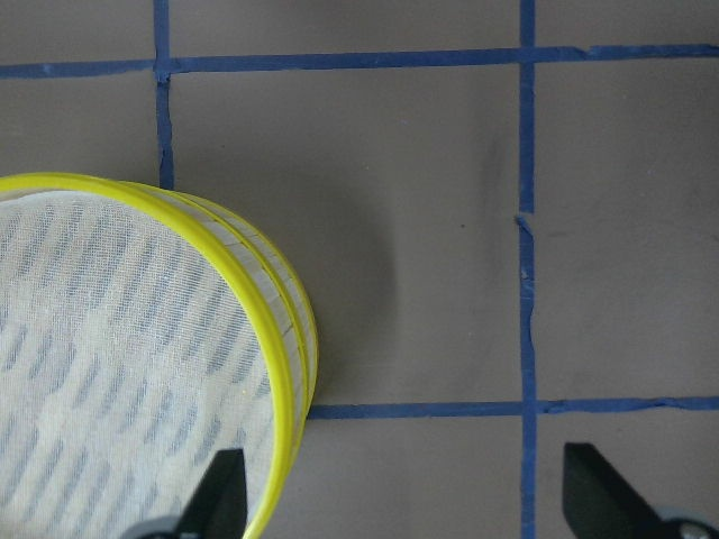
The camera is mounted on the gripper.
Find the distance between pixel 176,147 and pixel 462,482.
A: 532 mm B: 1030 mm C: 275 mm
C
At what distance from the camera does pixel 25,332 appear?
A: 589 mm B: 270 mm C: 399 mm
B
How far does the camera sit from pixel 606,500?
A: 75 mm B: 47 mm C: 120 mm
C
